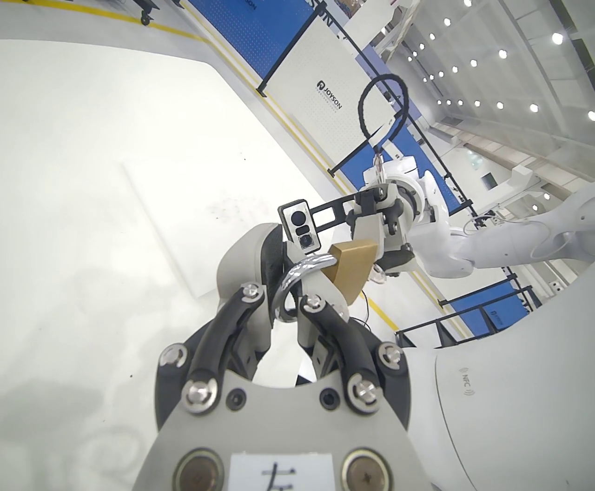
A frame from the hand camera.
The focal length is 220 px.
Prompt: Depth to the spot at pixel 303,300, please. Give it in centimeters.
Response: It's about 9.0 centimeters away.

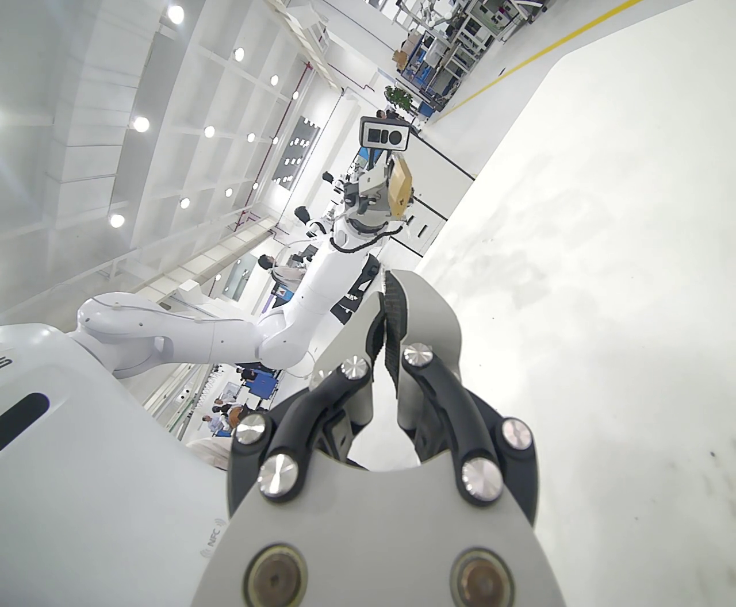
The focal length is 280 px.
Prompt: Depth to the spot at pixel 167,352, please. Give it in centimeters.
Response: It's about 50.0 centimeters away.

